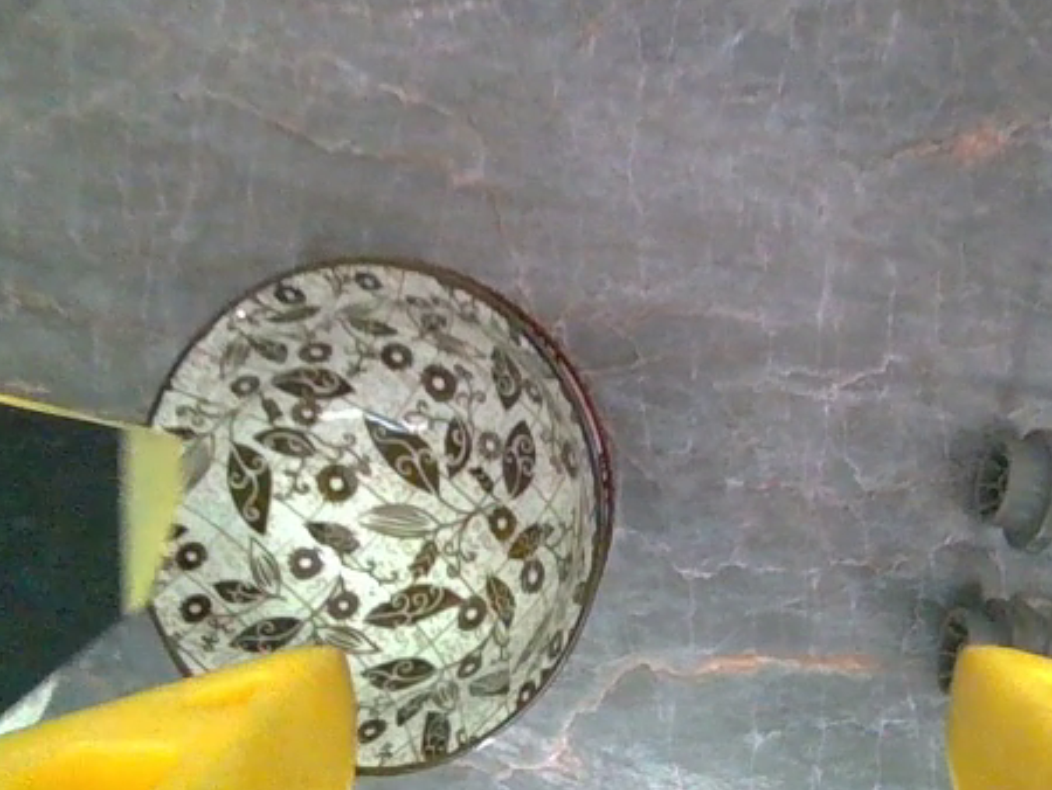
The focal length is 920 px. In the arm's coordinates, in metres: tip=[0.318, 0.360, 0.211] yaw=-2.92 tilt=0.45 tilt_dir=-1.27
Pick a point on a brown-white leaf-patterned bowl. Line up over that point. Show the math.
Brown-white leaf-patterned bowl: pixel (372, 496)
Spot straight below the gripper: (675, 460)
Error right in the image ≈ -0.085 m
Error up in the image ≈ -0.007 m
Image right, in the arm's axes = (cos(yaw), sin(yaw)) = (cos(-2.92), sin(-2.92)) = (-0.976, -0.220)
Image up, in the arm's axes = (-sin(yaw), cos(yaw)) = (0.220, -0.976)
Move = error right × image right + error up × image up = -0.085 × (-0.976, -0.220) + (-0.007) × (0.220, -0.976) = (0.081, 0.026) m
Goal = tip + move = (0.318, 0.360) + (0.081, 0.026) = (0.399, 0.386) m
Length of the move = √(0.081² + 0.026²) = 0.085 m
Lined up before moving (within 0.02 m)? 0.085 ≥ 0.02, so no
